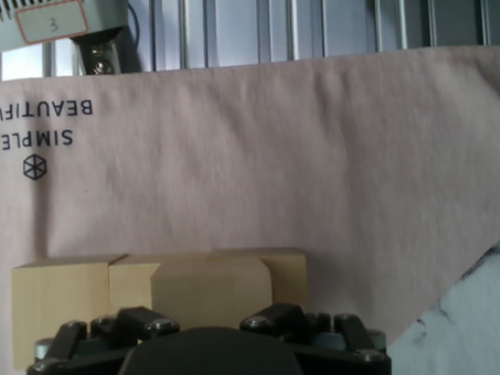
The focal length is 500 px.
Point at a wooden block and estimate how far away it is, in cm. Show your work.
Position in the image: (62, 285)
Opposite edges: (12, 315), (108, 309)
Size in pixels = sqrt((108 - 12)**2 + (315 - 309)**2) = 96 px
Actual size ~ 5.8 cm
Distance = focal length * actual size / size in pixels = 500 * 5.8 / 96 = 30.2 cm
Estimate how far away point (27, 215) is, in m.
0.358
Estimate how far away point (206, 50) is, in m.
0.371
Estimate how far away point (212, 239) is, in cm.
35.8
